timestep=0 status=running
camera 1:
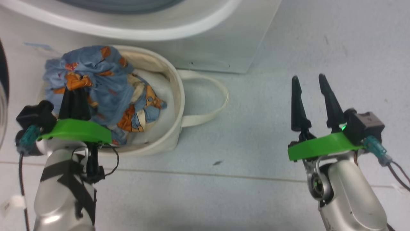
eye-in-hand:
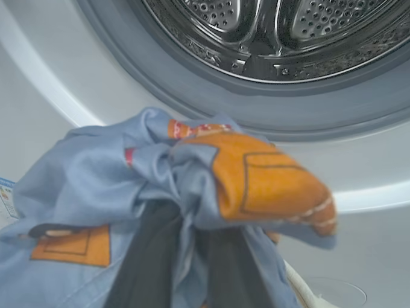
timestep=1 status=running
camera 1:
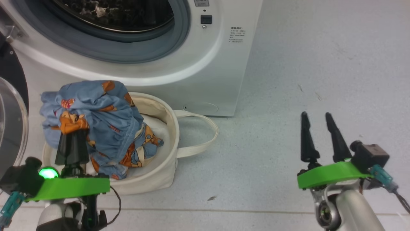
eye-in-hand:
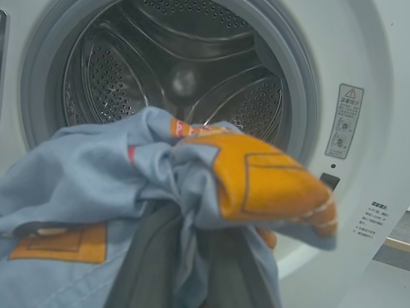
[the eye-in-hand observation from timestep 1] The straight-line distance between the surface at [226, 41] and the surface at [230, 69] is two inches.
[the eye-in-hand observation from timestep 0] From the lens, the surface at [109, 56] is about ten inches away.
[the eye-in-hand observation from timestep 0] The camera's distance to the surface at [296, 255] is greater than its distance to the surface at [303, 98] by four inches.
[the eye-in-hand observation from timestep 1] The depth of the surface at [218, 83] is twenty-five inches.
